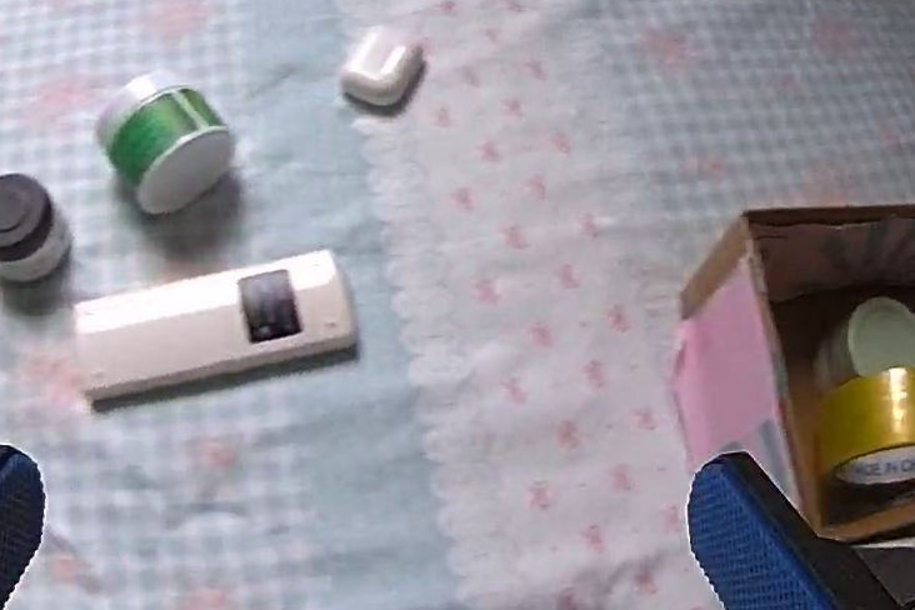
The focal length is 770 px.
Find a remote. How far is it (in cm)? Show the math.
Position in the image: (221, 334)
Edges: (77, 358), (350, 297)
Span in the image = sqrt((350 - 77)^2 + (358 - 297)^2) = 280 px
True span: about 15.7 cm
Depth = focal length * true span / span in the image = 770 * 15.7 / 280 = 43.2 cm
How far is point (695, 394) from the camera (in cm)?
39.5
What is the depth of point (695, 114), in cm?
50.4
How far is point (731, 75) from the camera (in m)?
0.521
